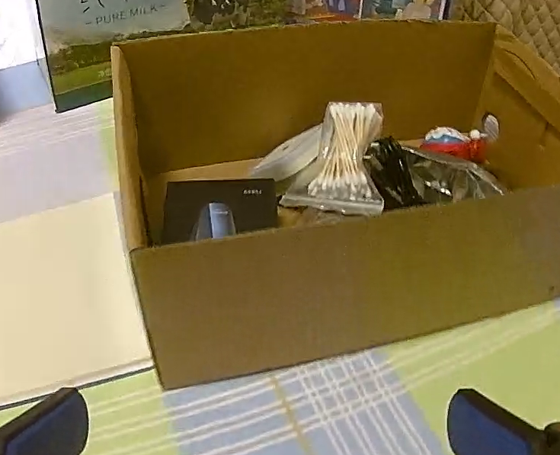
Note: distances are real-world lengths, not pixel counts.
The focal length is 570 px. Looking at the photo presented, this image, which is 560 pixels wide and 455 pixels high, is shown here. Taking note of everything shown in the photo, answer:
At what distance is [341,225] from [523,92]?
273 millimetres

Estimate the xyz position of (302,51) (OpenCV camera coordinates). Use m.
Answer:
(0.018, -0.140, 0.437)

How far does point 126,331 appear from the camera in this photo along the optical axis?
14.53 inches

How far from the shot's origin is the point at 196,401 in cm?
33.5

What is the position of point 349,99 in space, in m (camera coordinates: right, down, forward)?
(0.060, -0.111, 0.481)

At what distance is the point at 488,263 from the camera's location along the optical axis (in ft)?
1.08

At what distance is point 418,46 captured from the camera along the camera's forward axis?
459 millimetres

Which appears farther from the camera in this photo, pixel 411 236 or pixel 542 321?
pixel 542 321

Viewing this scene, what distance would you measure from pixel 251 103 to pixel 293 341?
21.2cm

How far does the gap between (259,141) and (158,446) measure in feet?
0.90

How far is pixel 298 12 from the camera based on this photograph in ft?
2.19

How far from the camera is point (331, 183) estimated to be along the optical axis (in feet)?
1.33

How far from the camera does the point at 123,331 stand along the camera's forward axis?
0.37 m

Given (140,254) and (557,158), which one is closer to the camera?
(140,254)

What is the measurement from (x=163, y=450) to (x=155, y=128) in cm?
25.4

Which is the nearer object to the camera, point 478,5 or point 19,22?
point 478,5

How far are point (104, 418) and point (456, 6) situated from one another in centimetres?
70.7

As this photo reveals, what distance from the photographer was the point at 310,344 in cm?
34.1

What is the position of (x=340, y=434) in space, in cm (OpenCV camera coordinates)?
(3.6, 12.3, 32.3)

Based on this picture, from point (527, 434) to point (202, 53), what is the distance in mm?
375

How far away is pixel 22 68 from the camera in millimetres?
615

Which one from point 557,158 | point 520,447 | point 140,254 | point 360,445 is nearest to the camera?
point 520,447

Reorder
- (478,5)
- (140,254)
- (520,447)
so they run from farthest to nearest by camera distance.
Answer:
(478,5) > (140,254) > (520,447)
